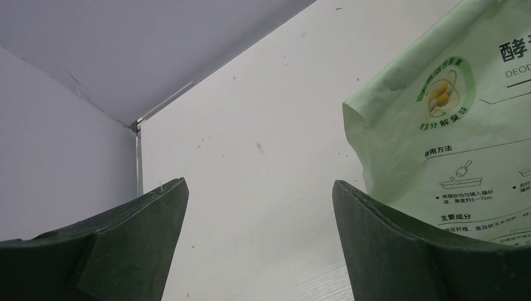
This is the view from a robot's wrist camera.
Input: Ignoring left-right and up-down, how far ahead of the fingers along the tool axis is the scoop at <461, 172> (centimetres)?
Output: approx. 2.7 centimetres
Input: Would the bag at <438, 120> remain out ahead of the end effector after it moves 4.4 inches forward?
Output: no
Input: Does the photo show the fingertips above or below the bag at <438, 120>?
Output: below
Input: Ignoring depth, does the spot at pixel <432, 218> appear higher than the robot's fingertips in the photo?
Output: no
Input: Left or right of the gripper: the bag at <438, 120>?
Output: right
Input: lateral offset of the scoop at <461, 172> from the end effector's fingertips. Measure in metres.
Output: right by 0.137 metres
